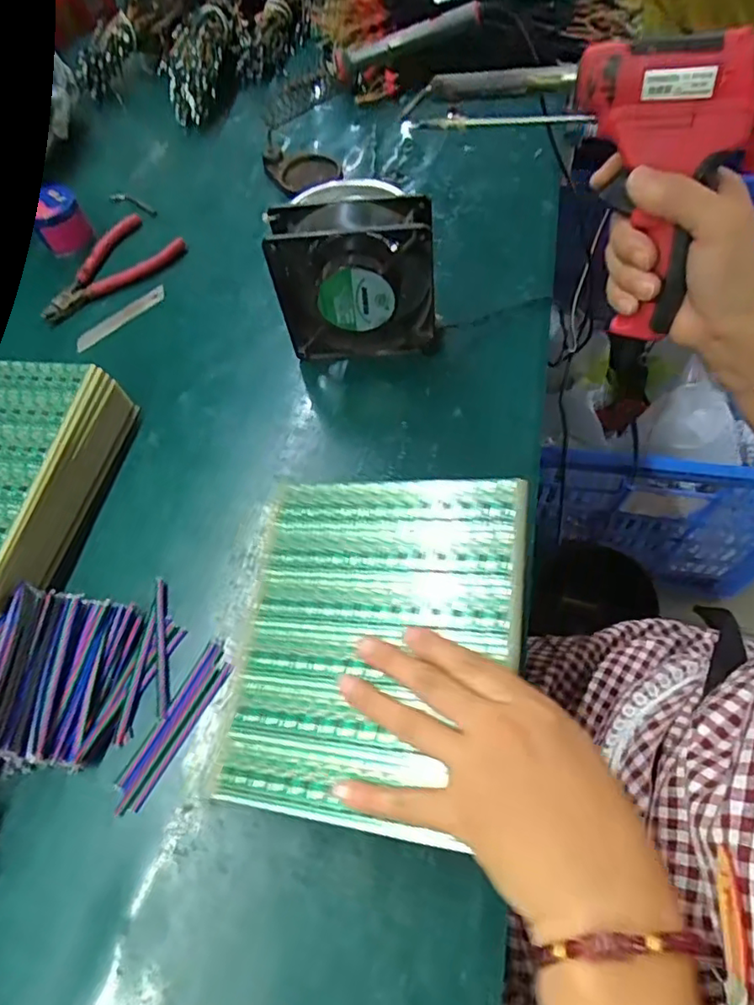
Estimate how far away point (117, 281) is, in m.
0.56
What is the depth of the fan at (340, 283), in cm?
45.7
